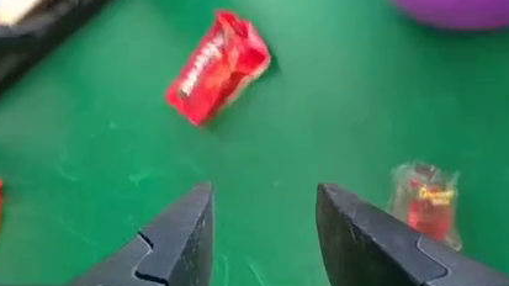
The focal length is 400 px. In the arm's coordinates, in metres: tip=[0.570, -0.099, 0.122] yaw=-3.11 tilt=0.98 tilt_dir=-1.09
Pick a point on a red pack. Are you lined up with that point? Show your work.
Red pack: at (229, 61)
Where the gripper would land if it went straight down: (387, 266)
Error right in the image ~ -0.075 m
Error up in the image ~ 0.137 m
Image right, in the arm's axes = (cos(yaw), sin(yaw)) = (cos(-3.11), sin(-3.11)) = (-1.000, -0.032)
Image up, in the arm's axes = (-sin(yaw), cos(yaw)) = (0.032, -1.000)
Move = error right * image right + error up * image up = -0.075 * (-1.000, -0.032) + 0.137 * (0.032, -1.000) = (0.079, -0.135) m
Goal = tip + move = (0.570, -0.099) + (0.079, -0.135) = (0.649, -0.234) m
Length of the move = sqrt(0.079**2 + (-0.135)**2) = 0.156 m
Lined up (within 0.02 m)? 0.156 >= 0.02, so no
